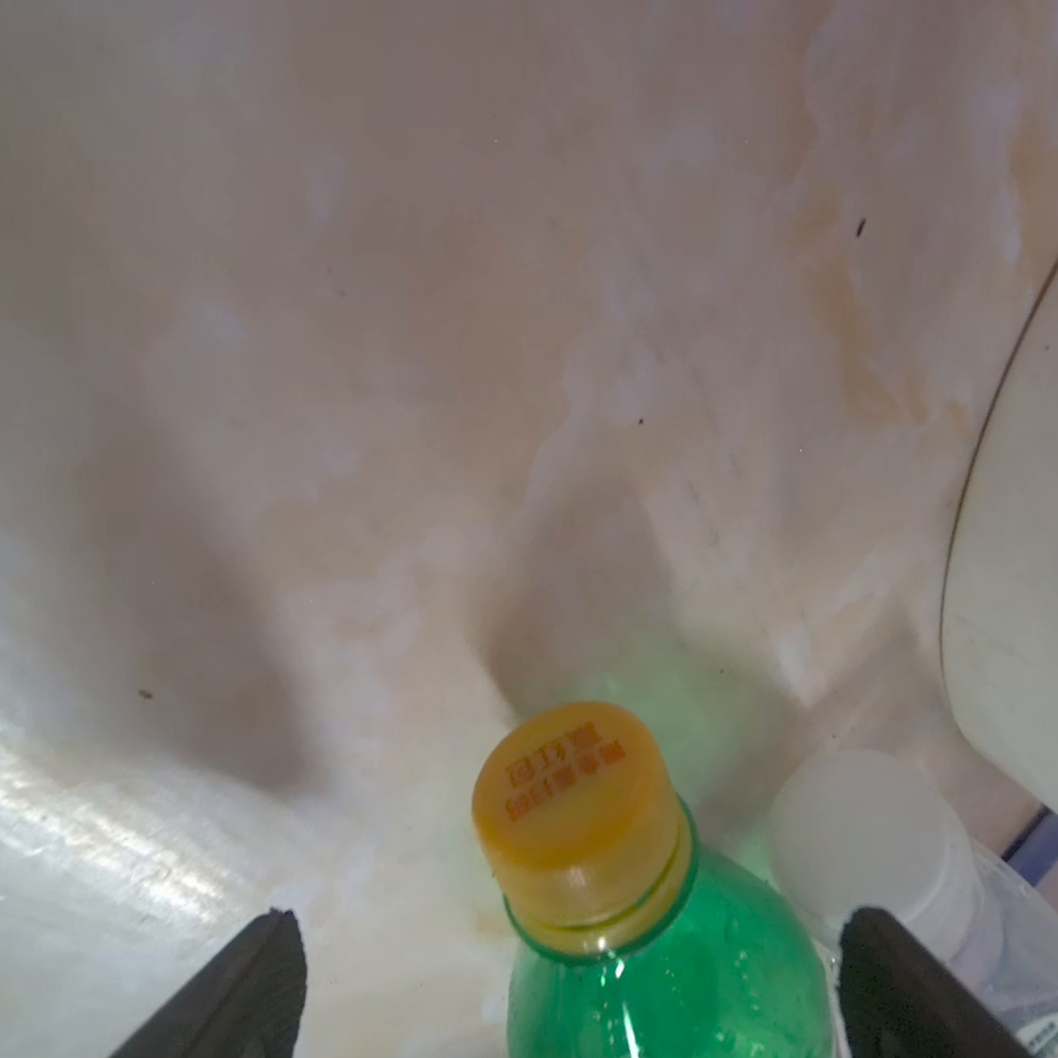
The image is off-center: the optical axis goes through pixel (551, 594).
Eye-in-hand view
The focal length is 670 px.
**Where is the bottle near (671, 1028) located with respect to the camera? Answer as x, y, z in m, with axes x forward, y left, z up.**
(0.107, -0.017, -0.068)

